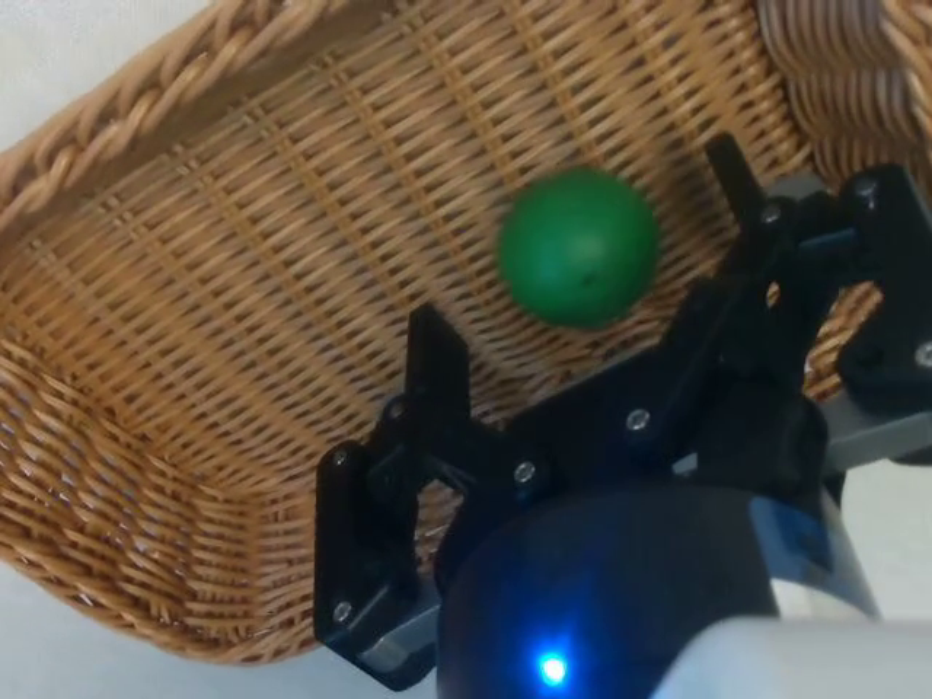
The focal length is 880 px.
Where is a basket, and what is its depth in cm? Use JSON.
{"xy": [219, 277], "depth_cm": 27.3}
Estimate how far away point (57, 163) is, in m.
0.20
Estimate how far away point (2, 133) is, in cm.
25.8
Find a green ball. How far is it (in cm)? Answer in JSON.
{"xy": [578, 245], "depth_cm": 23.5}
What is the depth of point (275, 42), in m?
0.18
